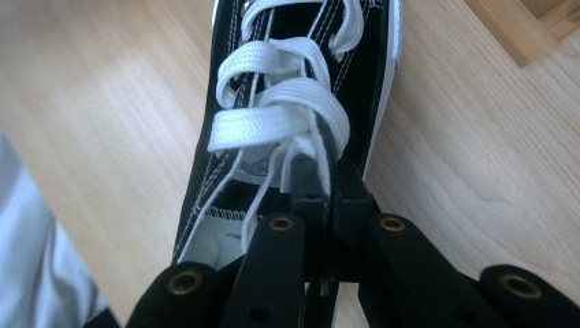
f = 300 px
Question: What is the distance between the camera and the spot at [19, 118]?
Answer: 21.4 cm

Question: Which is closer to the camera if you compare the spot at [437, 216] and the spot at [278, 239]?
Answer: the spot at [278, 239]

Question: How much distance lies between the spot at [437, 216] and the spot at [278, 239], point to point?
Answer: 16.0 cm

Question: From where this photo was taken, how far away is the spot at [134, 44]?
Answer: 21.3 cm

